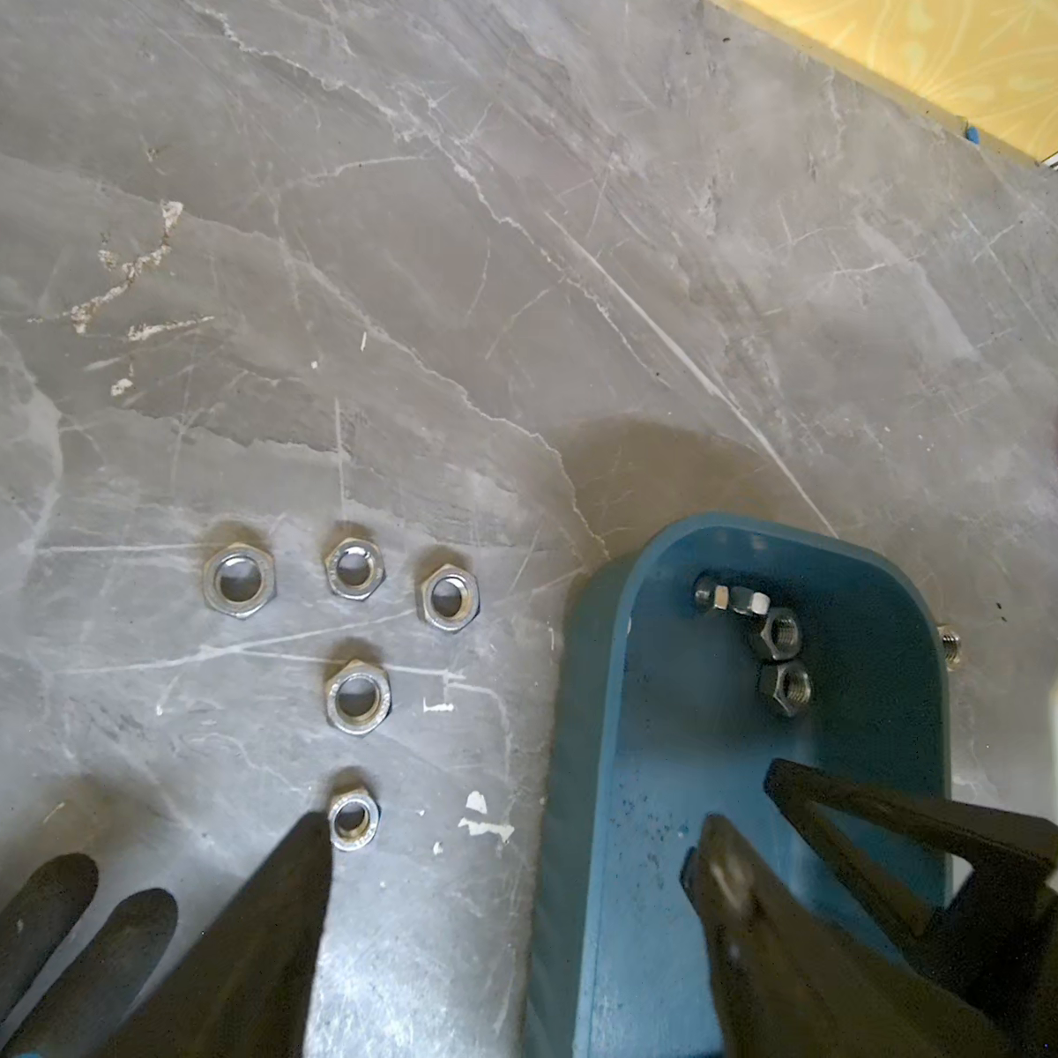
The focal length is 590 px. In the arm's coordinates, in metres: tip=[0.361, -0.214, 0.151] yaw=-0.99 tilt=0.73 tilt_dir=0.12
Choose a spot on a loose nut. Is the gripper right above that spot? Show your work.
Loose nut: at (353, 819)
Spot straight below the gripper: (372, 721)
Offset right in the image ~ -0.004 m
Offset up in the image ~ -0.035 m
Image right, in the arm's axes = (cos(yaw), sin(yaw)) = (cos(-0.99), sin(-0.99)) = (0.549, -0.836)
Image up, in the arm's axes = (-sin(yaw), cos(yaw)) = (0.836, 0.549)
Move = offset right * image right + offset up * image up = -0.004 * (0.549, -0.836) + (-0.035) * (0.836, 0.549) = (-0.031, -0.016) m
Goal = tip + move = (0.361, -0.214) + (-0.031, -0.016) = (0.330, -0.230) m
Length of the move = sqrt((-0.031)**2 + (-0.016)**2) = 0.035 m
Lined up (within 0.02 m)? 0.035 >= 0.02, so no
